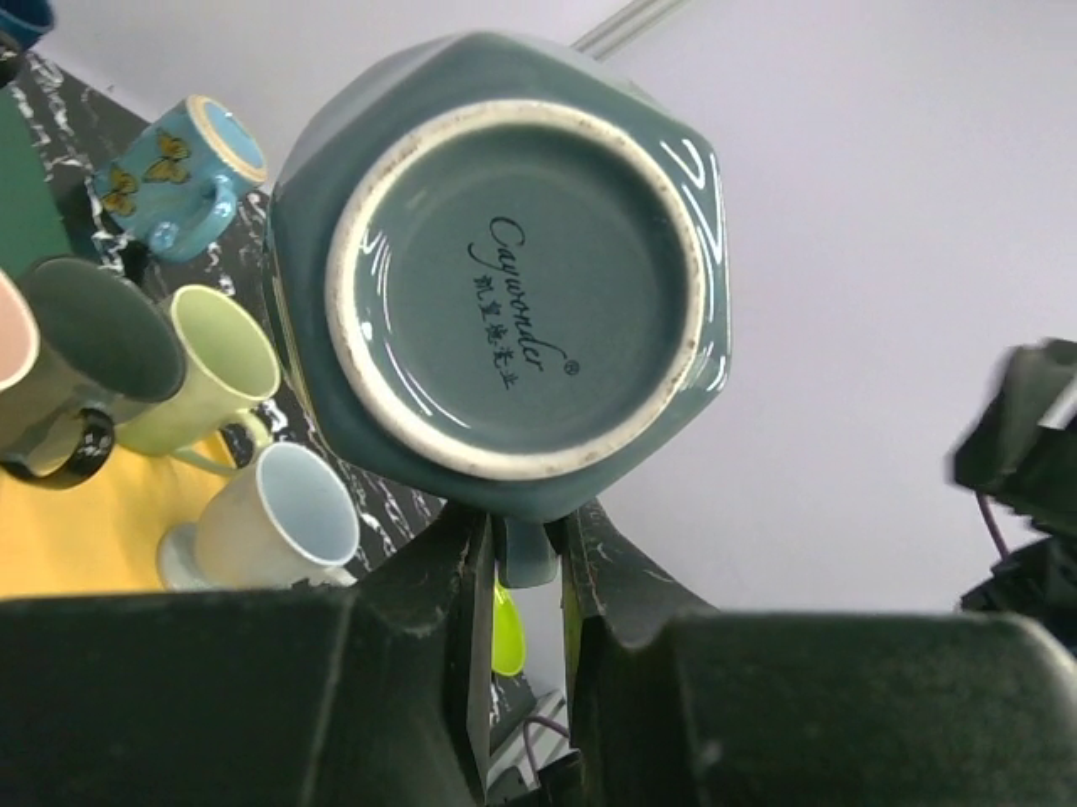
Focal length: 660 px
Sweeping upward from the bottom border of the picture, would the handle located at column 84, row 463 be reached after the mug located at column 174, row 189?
no
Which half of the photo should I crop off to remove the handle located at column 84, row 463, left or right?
left
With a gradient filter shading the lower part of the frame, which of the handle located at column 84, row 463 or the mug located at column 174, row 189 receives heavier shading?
the handle
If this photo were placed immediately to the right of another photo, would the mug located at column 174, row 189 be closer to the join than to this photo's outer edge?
yes
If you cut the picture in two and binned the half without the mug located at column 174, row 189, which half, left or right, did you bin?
right
